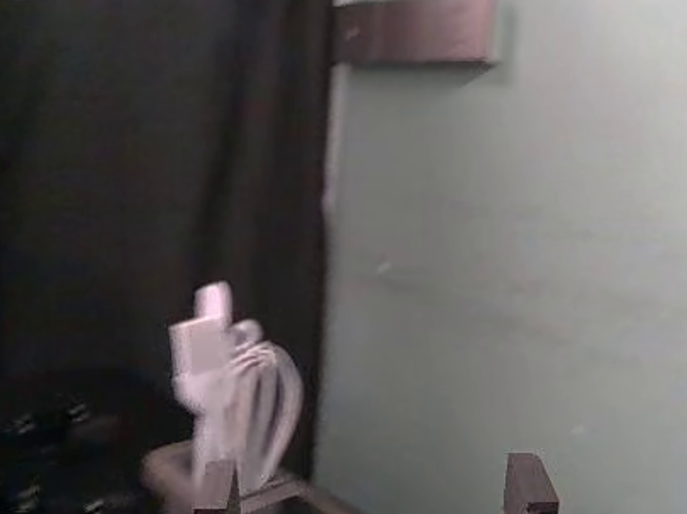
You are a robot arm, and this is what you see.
How far from the camera would you say the spot at (72, 136) is? Answer in a sentence.
=> The depth is 85 cm.
I'd like the distance from the camera to the spot at (357, 311). Tell me briefly.
=> Maybe 104 cm.
Does the spot at (669, 172) fall at a range of less than 30 cm from the camera? True or false?
=> False.
